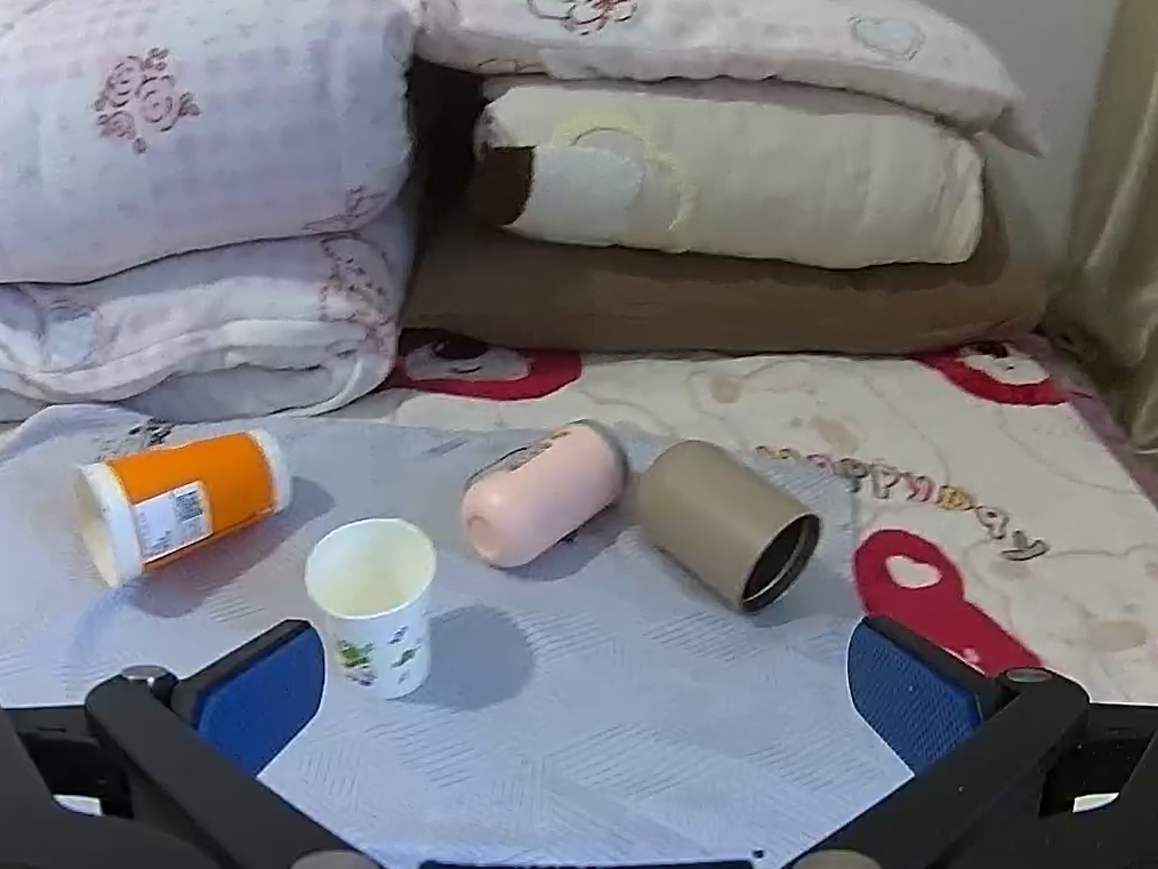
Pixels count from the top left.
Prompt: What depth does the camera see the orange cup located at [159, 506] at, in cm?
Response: 46.4

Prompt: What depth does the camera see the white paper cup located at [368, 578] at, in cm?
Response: 42.3

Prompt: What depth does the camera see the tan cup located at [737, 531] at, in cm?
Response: 49.6

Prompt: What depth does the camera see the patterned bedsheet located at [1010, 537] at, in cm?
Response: 63.4

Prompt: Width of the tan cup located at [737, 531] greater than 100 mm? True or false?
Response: false

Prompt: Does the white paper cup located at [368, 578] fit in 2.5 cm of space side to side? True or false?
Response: false

